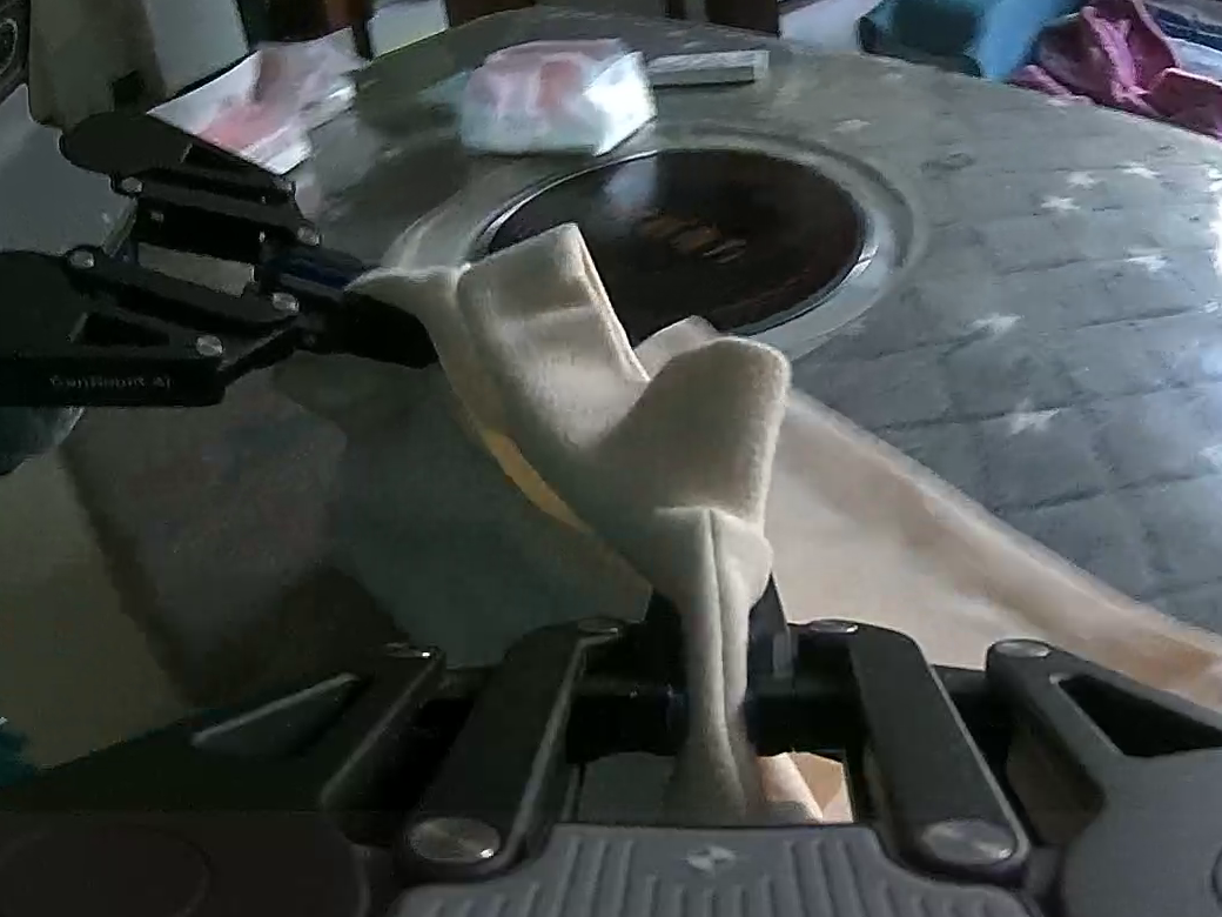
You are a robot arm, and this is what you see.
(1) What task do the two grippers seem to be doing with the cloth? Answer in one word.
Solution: Folding
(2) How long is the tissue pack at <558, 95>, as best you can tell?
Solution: About 146 mm.
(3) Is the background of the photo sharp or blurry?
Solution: The background is rather blurry, with little fine detail visible on the things at the far side of the table.
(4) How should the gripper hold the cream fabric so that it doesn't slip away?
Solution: Pinch the fabric firmly between the jaws and move it slowly.
